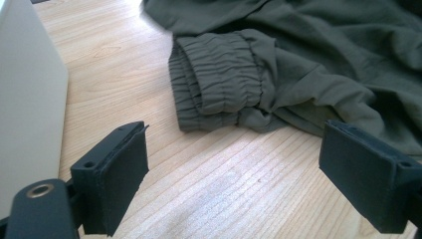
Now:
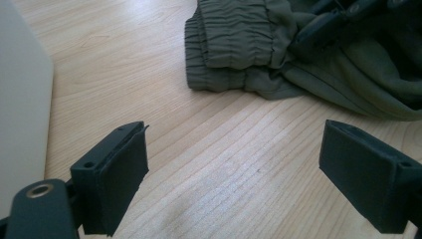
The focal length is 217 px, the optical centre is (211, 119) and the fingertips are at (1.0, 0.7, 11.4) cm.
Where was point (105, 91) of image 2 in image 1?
[115, 99]
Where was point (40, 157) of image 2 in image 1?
[53, 159]
